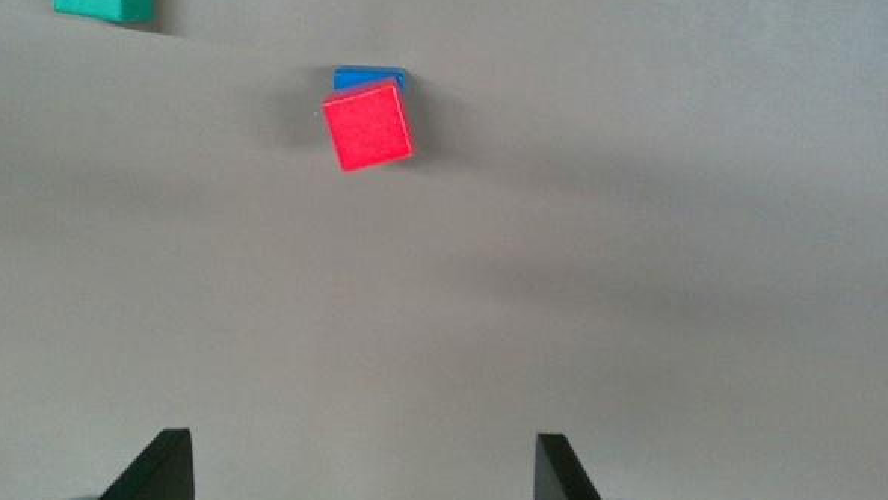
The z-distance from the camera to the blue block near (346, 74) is 0.421 m.
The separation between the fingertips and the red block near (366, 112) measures 0.264 m.
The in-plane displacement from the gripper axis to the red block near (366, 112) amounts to 0.015 m left and 0.114 m up.
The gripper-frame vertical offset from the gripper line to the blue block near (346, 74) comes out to 0.144 m up.
